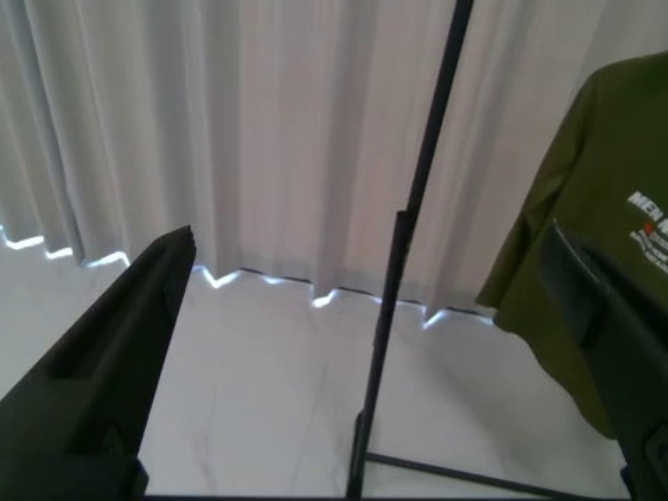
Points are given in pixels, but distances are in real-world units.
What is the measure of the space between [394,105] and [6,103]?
4.105 ft

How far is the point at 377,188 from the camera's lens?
1497mm

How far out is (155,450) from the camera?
3.633ft

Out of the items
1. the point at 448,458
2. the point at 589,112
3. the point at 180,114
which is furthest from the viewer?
the point at 180,114

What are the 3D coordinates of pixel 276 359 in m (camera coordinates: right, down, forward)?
(-0.183, 0.348, 1.417)

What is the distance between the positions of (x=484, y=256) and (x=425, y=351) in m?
0.39

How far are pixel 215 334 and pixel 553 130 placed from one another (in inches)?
47.69

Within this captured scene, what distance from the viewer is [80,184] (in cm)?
155.4

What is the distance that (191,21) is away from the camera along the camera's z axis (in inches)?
49.58

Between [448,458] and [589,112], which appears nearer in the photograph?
[589,112]

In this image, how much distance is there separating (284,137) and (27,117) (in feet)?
2.82

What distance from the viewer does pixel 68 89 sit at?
1.39m

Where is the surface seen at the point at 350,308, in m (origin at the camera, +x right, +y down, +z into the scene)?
(0.059, 0.215, 1.659)

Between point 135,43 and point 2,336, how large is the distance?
3.218 ft

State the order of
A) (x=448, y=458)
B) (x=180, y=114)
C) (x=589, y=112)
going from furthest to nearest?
(x=180, y=114) → (x=448, y=458) → (x=589, y=112)

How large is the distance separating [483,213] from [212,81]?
3.108 ft

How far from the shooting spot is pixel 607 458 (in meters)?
1.24

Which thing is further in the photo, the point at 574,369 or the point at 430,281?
the point at 430,281

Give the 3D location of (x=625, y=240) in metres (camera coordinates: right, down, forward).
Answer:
(0.455, -0.016, 0.698)

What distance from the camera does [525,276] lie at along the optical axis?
33.39 inches

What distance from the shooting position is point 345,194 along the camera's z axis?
1513 mm

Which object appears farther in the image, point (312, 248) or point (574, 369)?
point (312, 248)

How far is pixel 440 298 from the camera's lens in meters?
1.63
